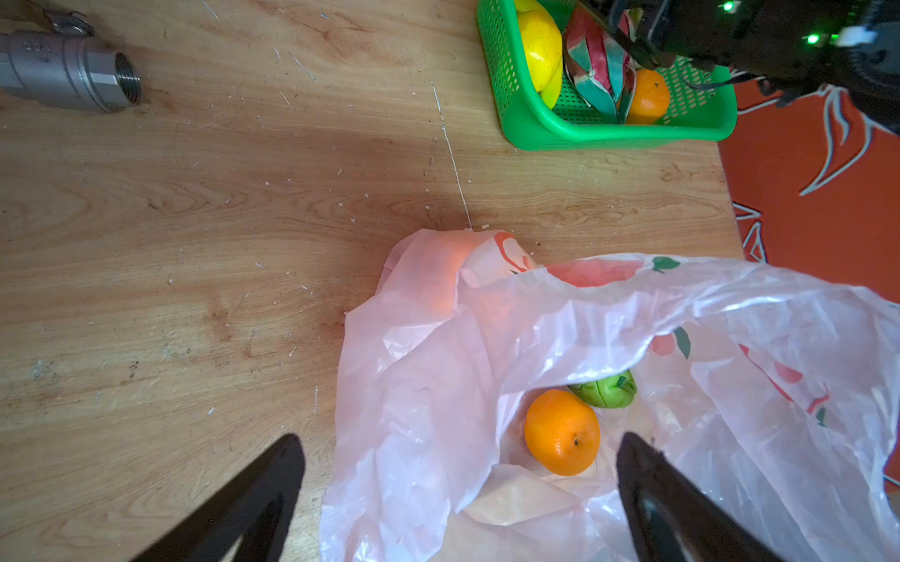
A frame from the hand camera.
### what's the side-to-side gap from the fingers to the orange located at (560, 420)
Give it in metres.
Right 0.092 metres.

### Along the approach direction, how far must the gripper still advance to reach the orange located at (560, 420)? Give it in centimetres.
12.6 centimetres.

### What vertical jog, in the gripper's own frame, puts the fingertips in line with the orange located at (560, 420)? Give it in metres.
Down 0.140 metres.

